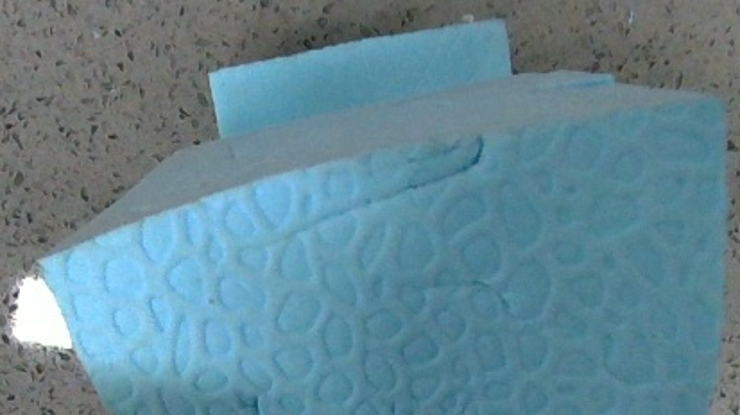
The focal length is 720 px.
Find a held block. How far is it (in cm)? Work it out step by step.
Pixel: (443, 356)
Edge pixels: (93, 378), (716, 374)
Apparent size = √((716 − 93)² + (378 − 374)²) = 623 px
True size ≈ 5.9 cm
Depth = focal length × true size ÷ apparent size = 720 × 5.9 ÷ 623 = 6.8 cm
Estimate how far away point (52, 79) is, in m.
0.183
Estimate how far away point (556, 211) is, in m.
0.062
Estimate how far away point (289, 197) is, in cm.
6.2
